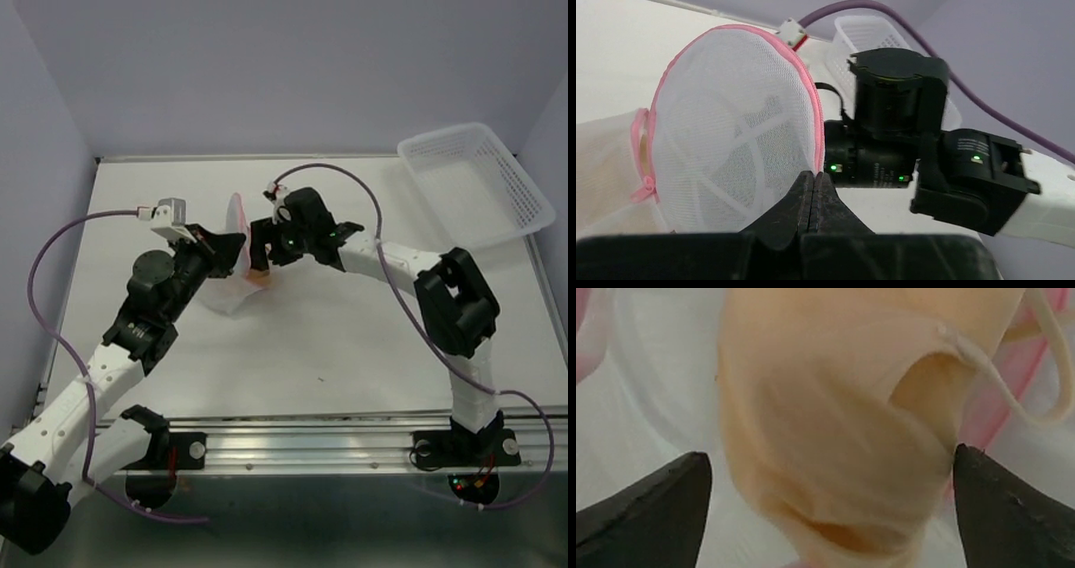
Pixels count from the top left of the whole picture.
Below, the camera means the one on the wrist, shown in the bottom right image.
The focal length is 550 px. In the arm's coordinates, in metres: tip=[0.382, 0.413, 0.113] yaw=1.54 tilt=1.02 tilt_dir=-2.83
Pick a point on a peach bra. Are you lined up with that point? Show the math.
Peach bra: pixel (848, 329)
Going straight down, the gripper lands at: (830, 461)
Error right in the picture ≈ 0.008 m
Error up in the picture ≈ 0.034 m
Picture right, in the arm's axes = (cos(yaw), sin(yaw)) = (cos(1.54), sin(1.54)) = (0.031, 1.000)
Picture up, in the arm's axes = (-sin(yaw), cos(yaw)) = (-1.000, 0.031)
Move = error right × picture right + error up × picture up = 0.008 × (0.031, 1.000) + 0.034 × (-1.000, 0.031) = (-0.034, 0.009) m
Target = tip + move = (0.382, 0.413) + (-0.034, 0.009) = (0.348, 0.422) m
Length of the move = √((-0.034)² + 0.009²) = 0.035 m
Lined up (within 0.02 m)? 0.035 ≥ 0.02, so no
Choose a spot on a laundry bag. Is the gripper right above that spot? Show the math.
Laundry bag: pixel (613, 329)
Going straight down, the gripper lands at: (830, 461)
Error right in the picture ≈ -0.187 m
Error up in the picture ≈ 0.063 m
Picture right, in the arm's axes = (cos(yaw), sin(yaw)) = (cos(1.54), sin(1.54)) = (0.031, 1.000)
Picture up, in the arm's axes = (-sin(yaw), cos(yaw)) = (-1.000, 0.031)
Move = error right × picture right + error up × picture up = -0.187 × (0.031, 1.000) + 0.063 × (-1.000, 0.031) = (-0.069, -0.185) m
Target = tip + move = (0.382, 0.413) + (-0.069, -0.185) = (0.313, 0.228) m
Length of the move = √((-0.069)² + (-0.185)²) = 0.197 m
Lined up (within 0.02 m)? 0.197 ≥ 0.02, so no
